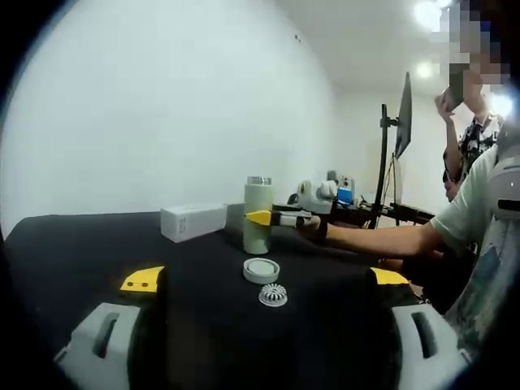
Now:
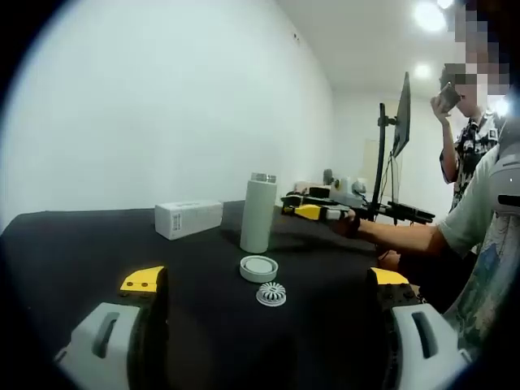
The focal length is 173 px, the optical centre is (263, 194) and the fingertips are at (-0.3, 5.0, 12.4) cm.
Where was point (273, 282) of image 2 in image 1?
[275, 283]
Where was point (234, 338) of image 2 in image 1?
[236, 336]
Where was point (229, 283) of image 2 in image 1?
[232, 284]
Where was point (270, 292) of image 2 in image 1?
[271, 293]
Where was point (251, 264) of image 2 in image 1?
[254, 266]
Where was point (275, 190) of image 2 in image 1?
[272, 193]
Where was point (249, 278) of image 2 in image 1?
[252, 279]
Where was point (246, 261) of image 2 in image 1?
[249, 263]
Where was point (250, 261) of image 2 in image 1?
[253, 263]
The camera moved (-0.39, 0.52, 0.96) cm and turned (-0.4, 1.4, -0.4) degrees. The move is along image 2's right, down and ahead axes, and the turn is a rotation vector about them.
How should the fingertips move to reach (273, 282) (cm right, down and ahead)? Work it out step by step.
In image 1: (275, 283)
Lens distortion: small
With the camera's turn undone = (275, 283) rotated by (0.4, -1.4, 0.4) degrees = (270, 281)
Shift in x = 270 - 273 = -3 px, too small to triangulate
Depth by eye: about 22.6 cm
Right of the camera: about 1.5 cm
Down from the camera: about 12.6 cm
From the fingertips = (right, down, depth) - fingertips = (1.5, 12.6, 22.6) - (-0.3, 5.0, 12.4) = (1.8, 7.6, 10.2) cm
Between the fingers? no
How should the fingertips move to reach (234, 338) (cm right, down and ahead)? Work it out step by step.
In image 1: (236, 336)
Lens distortion: too large to triangulate
Depth by eye: about 12.9 cm
Right of the camera: about -3.0 cm
Down from the camera: about 14.6 cm
From the fingertips = (right, down, depth) - fingertips = (-3.0, 14.6, 12.9) - (-0.3, 5.0, 12.4) = (-2.7, 9.6, 0.5) cm
Between the fingers? no
